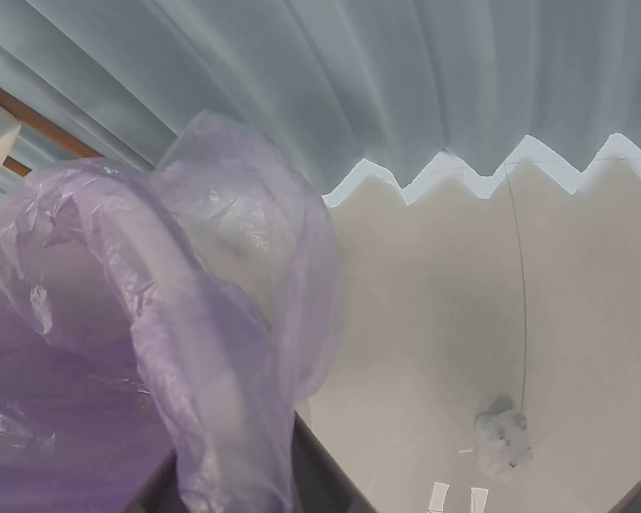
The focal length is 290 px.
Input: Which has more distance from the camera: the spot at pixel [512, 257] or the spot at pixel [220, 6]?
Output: the spot at pixel [512, 257]
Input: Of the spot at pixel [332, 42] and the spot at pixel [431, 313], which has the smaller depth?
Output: the spot at pixel [332, 42]
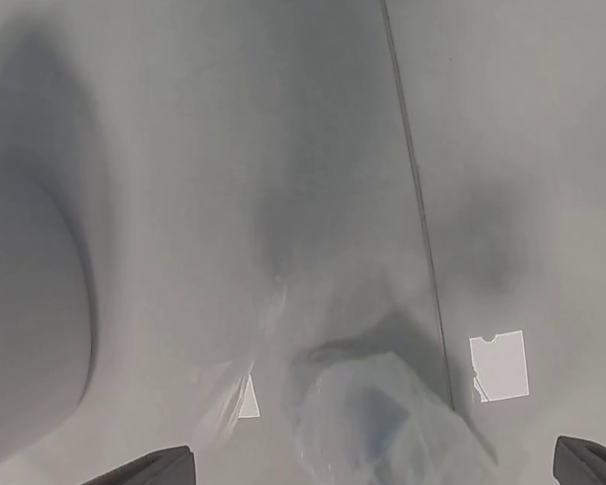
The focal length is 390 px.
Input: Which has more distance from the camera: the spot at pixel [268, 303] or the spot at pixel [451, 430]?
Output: the spot at pixel [268, 303]
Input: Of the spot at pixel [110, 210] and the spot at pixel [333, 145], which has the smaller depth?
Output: the spot at pixel [333, 145]
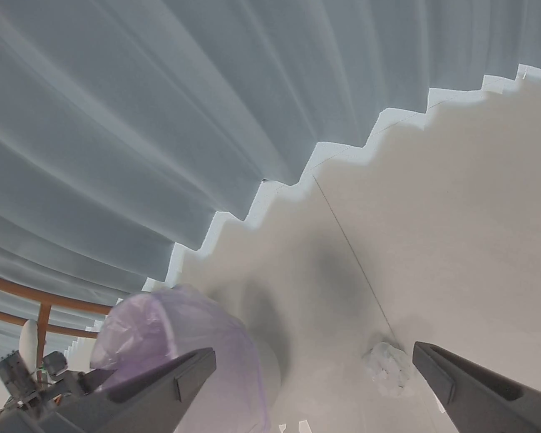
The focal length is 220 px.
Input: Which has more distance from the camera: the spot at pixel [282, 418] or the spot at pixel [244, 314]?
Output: the spot at pixel [244, 314]
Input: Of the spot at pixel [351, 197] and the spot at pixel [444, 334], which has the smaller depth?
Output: the spot at pixel [444, 334]
